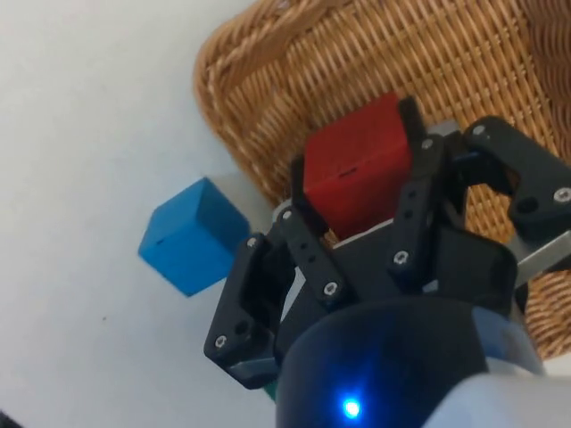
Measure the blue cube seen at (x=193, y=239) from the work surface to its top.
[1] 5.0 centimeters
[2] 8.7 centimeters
[1] 5.0 centimeters

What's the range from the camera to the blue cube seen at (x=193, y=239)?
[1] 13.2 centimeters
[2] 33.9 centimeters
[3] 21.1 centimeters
[2] 33.9 centimeters

